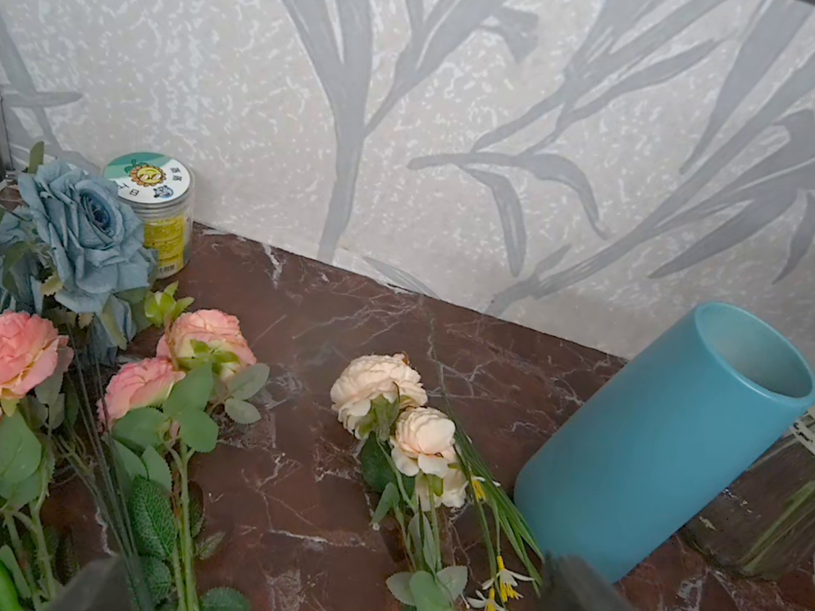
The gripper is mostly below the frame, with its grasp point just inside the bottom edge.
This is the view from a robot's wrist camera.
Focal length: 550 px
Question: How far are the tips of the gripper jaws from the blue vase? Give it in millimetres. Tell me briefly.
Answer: 306 millimeters from the fingertips.

